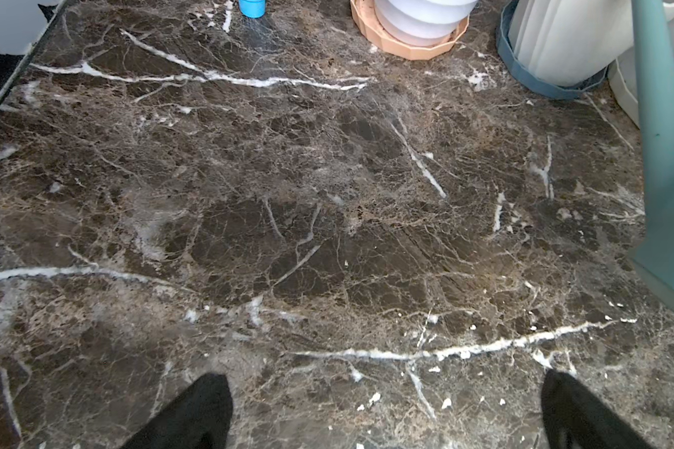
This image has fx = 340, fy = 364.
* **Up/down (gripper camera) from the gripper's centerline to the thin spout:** Up
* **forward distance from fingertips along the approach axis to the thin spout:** 117mm
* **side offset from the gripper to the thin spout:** 153mm to the right
